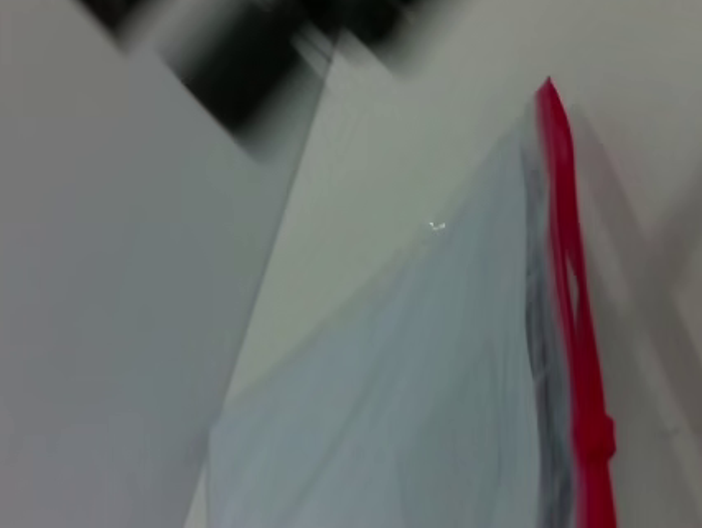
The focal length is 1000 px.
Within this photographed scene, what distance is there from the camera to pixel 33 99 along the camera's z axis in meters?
0.450

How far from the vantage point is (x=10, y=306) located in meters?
0.418

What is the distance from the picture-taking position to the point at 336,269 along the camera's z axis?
0.451 metres

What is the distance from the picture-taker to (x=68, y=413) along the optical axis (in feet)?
1.389

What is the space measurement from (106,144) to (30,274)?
78mm

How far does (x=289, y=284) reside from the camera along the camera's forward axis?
483 mm

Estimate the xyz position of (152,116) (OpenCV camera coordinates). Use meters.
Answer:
(-0.098, -0.073, 0.492)

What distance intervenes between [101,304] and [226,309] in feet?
0.224

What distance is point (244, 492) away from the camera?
16.51 inches

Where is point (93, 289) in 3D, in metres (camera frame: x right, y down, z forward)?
(-0.116, 0.011, 0.446)

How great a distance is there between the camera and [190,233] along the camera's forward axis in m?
0.489

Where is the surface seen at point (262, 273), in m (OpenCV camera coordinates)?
(-0.045, 0.005, 0.512)

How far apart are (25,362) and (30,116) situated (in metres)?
0.112

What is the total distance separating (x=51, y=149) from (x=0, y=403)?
0.119m

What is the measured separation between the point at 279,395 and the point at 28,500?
0.373 feet

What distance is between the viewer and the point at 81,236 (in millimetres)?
448

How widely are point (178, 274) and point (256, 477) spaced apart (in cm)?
11.3

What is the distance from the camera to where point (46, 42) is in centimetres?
46.2
